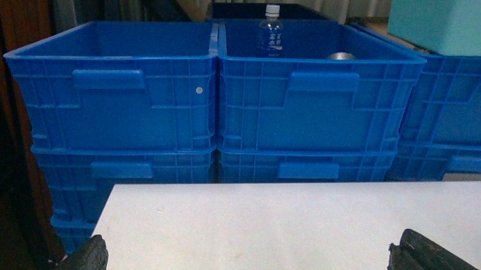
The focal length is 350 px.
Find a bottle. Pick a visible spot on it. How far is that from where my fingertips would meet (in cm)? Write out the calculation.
Where the fingertips would meet: pixel (252, 248), depth ≈ 10.0 cm
Bottle: pixel (270, 27), depth ≈ 79.4 cm
Forward = object depth − fingertip depth = 79.4 − 10.0 = 69.4 cm
Right of the fingertips ≈ 10.3 cm
Down from the fingertips ≈ -35.0 cm
Total distance = √(forward² + right² + down²) = √(69.4² + 10.3² + (-35.0)²) = 78.4 cm
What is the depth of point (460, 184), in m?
0.596
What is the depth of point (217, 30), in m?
0.737
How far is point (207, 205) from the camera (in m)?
0.542
